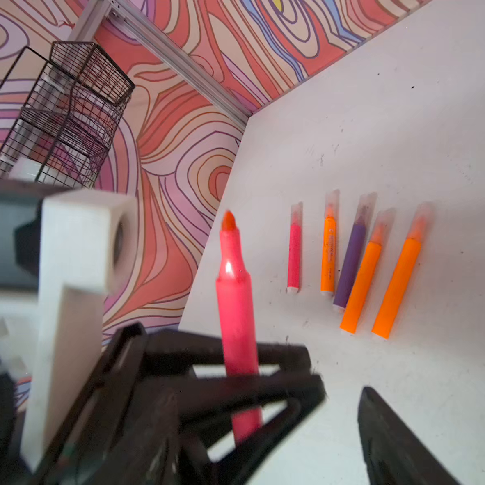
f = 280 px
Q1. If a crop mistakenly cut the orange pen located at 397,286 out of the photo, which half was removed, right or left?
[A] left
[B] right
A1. [B]

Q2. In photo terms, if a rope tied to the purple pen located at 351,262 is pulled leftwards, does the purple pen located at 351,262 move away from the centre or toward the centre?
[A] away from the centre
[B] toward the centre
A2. [B]

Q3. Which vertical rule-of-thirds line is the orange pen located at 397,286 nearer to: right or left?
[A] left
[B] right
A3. [B]

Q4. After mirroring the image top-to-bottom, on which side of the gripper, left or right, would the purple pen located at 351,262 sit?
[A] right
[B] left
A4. [A]

